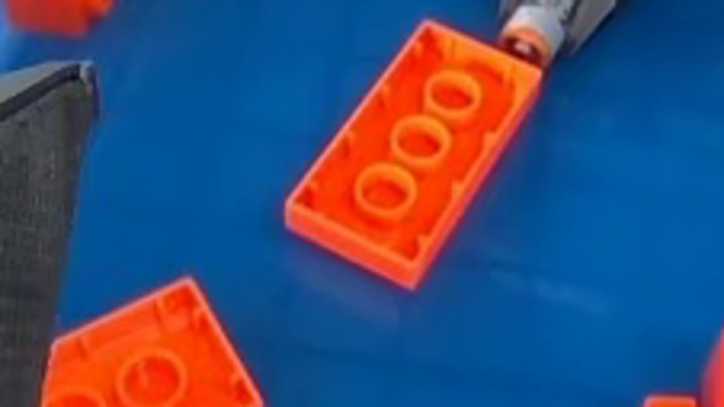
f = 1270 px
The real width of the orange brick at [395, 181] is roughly 1.2 in.
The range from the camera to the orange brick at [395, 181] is 9.9 in.
